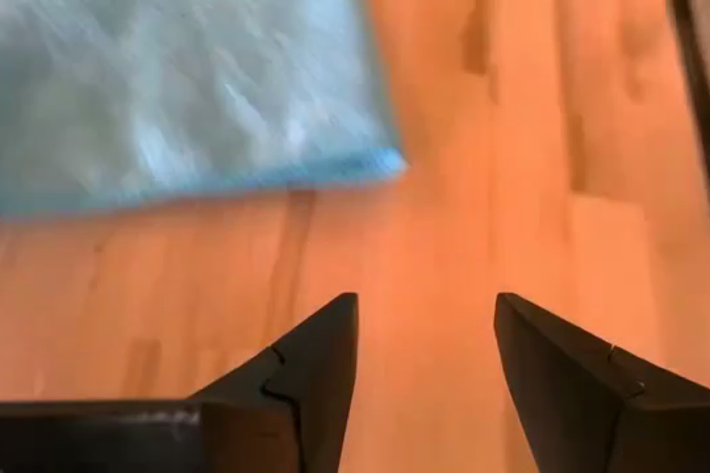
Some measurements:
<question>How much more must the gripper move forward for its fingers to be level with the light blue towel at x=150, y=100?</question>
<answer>Roughly 7.8 centimetres</answer>
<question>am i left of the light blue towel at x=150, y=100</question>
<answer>Nope</answer>
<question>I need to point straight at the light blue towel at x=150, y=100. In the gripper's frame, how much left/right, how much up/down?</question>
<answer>10.6 centimetres to the left, 5.0 centimetres up</answer>
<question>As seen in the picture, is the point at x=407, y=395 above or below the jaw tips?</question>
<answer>Below</answer>
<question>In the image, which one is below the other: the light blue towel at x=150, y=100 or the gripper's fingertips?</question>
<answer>The gripper's fingertips</answer>
